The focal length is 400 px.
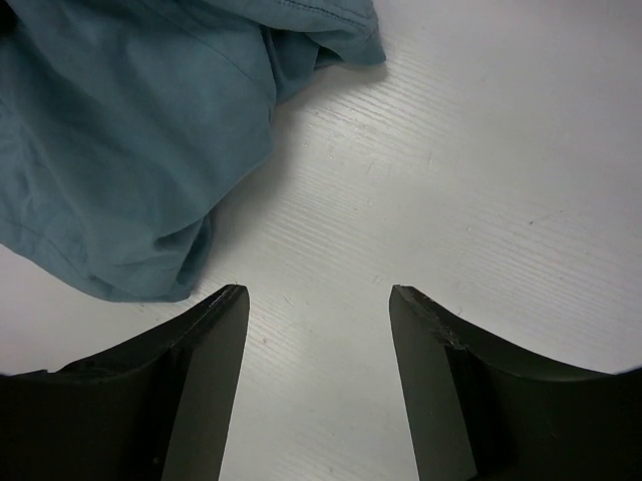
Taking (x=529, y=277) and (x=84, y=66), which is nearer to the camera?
(x=84, y=66)

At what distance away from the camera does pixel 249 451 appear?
0.893ft

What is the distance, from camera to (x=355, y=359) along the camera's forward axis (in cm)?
25.7

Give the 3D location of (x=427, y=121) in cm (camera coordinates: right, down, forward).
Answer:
(6.9, -7.3, 24.5)

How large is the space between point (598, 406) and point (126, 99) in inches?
9.06

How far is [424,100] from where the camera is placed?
0.805 feet

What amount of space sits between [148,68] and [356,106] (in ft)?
0.406

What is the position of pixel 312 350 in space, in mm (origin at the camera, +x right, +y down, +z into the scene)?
(-3, 74, 262)

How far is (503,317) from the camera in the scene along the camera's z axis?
23.8 cm

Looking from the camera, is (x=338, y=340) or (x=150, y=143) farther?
(x=338, y=340)

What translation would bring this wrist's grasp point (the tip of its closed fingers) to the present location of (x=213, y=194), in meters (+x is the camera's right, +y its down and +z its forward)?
(-0.059, -0.046, 0.076)

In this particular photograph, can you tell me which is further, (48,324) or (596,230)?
(48,324)

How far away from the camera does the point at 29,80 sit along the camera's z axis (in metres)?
0.201

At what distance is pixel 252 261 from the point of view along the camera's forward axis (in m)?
0.269

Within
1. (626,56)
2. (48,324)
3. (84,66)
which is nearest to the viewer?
(84,66)

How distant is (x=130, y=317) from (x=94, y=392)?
26.4cm

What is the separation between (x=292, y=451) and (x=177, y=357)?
0.221 metres

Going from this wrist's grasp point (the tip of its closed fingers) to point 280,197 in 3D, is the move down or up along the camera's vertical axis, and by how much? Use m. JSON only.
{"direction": "up", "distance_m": 0.048}

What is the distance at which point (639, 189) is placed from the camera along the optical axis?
0.222 meters

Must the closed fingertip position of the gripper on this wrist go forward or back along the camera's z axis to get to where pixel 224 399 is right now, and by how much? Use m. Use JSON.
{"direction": "back", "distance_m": 0.031}

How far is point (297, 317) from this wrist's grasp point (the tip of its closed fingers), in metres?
0.120

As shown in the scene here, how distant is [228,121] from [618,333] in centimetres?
25.3

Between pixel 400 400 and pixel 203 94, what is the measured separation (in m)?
0.218

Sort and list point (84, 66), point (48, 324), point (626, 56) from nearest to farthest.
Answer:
point (84, 66)
point (626, 56)
point (48, 324)

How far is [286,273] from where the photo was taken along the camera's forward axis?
10.43 inches

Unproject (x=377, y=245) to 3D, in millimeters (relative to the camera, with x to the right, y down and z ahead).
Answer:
(38, 4, 253)

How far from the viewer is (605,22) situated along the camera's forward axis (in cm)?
22.5
